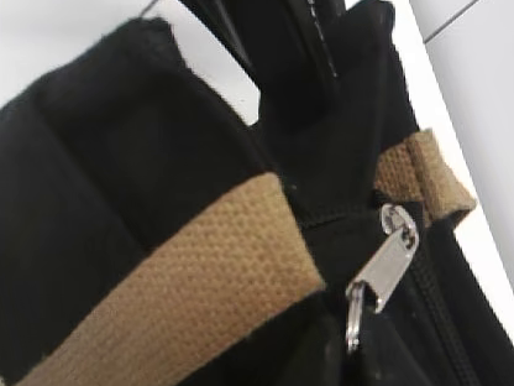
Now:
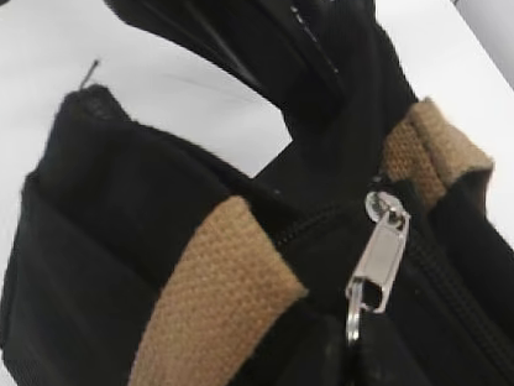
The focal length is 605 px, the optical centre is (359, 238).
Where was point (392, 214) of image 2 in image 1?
[406, 231]
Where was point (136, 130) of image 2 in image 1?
[188, 79]
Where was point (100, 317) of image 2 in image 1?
[58, 261]
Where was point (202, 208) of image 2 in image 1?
[228, 176]
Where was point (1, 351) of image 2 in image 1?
out of view
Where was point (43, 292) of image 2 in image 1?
out of view
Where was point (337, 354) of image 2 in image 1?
on the gripper
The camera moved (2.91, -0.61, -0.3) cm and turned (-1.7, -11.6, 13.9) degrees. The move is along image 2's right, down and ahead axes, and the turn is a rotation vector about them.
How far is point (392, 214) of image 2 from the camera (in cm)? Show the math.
Same point in image 1: (406, 231)
Lens distortion: small
Corrected for the turn = (406, 231) rotated by (1.7, 11.6, -13.9) degrees = (526, 186)
Disparity in x = 526 - 392 = 134 px
Pixels from centre = 526 - 359 = 167 px
Depth = (focal length · move right - pixels from centre · move ahead) / disparity = (605 · 2.91 - 167 · (-0.3)) / 134 = (1760.55 - (-50.1)) / 134 = 1810.65 / 134 = 13.5 cm
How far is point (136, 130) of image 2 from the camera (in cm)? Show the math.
Same point in image 1: (188, 79)
Lens distortion: small
Corrected for the turn = (188, 79) rotated by (1.7, 11.6, -13.9) degrees = (279, 97)
Disparity in x = 279 - 136 = 143 px
Pixels from centre = 279 - 359 = -80 px
Depth = (focal length · move right - pixels from centre · move ahead) / disparity = (605 · 2.91 - (-80) · (-0.3)) / 143 = (1760.55 - 24) / 143 = 1736.55 / 143 = 12.1 cm
